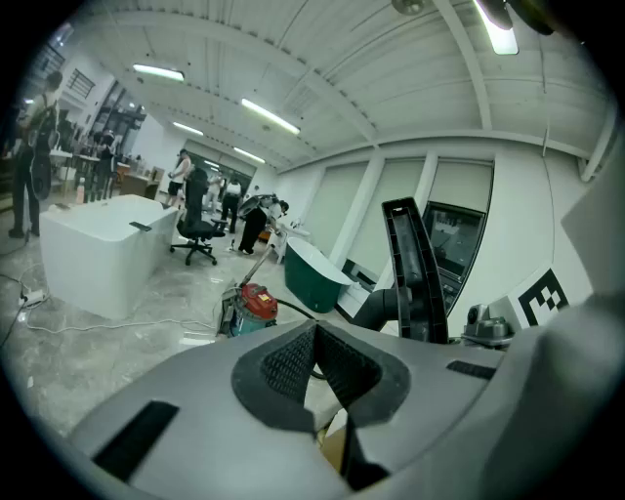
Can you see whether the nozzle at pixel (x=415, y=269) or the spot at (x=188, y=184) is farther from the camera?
spot at (x=188, y=184)
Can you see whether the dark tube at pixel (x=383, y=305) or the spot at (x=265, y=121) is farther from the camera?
spot at (x=265, y=121)
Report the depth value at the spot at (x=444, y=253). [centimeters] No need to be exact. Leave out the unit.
142
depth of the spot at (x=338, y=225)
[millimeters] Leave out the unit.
2754
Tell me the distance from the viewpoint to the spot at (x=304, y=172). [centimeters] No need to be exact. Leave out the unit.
424
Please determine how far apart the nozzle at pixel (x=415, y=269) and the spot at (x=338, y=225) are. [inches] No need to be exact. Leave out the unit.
105
